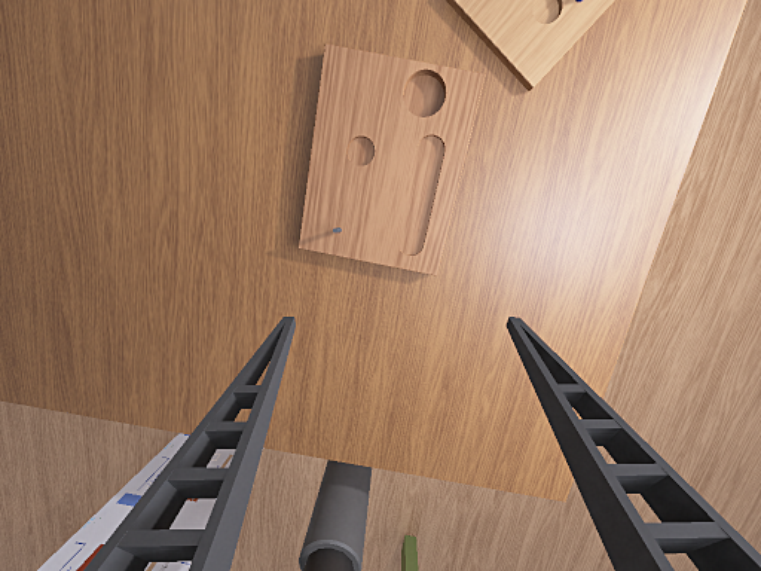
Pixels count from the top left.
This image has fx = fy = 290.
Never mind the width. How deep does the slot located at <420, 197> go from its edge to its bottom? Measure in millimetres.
5 mm.
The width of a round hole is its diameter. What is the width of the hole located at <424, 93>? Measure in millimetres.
41 mm.
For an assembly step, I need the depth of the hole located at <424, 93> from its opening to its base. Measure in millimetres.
11 mm.
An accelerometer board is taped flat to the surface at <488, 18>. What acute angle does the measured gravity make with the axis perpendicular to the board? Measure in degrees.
0°.
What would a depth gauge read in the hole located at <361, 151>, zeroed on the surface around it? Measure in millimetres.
5 mm.
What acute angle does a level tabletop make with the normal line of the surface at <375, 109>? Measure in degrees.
90°.
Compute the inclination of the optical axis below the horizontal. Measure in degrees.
77°.
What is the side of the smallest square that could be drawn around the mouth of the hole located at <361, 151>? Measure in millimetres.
29 mm.
